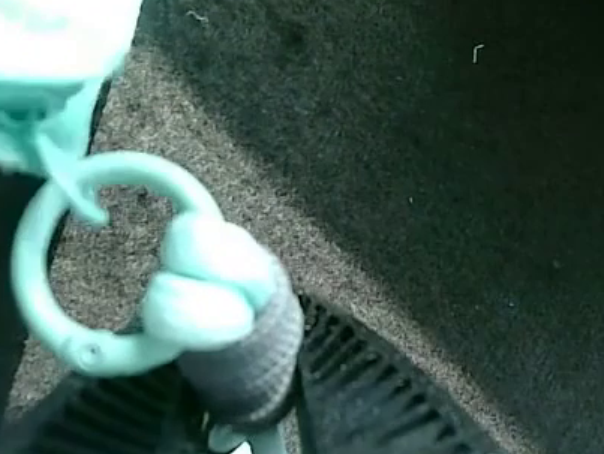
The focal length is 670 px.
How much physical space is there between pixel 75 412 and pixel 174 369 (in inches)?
0.63

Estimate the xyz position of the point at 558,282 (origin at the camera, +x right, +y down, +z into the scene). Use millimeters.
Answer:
(86, 19, 229)

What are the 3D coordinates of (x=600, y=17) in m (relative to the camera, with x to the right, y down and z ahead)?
(0.119, -0.084, 0.264)

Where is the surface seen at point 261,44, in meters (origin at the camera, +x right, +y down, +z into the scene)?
(-0.012, -0.054, 0.196)

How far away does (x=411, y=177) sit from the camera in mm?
211

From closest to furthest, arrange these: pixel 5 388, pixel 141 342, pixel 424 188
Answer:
1. pixel 141 342
2. pixel 5 388
3. pixel 424 188

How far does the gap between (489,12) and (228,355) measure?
185 mm

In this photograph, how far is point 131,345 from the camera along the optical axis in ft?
0.337

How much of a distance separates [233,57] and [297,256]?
2.35 inches

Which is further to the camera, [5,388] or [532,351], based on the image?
[532,351]

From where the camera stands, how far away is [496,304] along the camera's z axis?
21.6 centimetres

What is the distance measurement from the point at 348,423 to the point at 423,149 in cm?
13.4

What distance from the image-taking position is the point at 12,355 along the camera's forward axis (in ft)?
0.516

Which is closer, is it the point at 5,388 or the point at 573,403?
the point at 5,388

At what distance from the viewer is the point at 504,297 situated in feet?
0.714

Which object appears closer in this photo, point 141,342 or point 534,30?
point 141,342

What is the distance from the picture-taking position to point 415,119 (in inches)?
8.49

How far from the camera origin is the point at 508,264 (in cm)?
22.1

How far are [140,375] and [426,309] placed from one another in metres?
0.118

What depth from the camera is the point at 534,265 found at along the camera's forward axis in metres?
0.226

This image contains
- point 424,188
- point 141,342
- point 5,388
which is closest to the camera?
point 141,342

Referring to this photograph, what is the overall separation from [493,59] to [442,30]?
23 mm

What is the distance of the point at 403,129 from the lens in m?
0.213
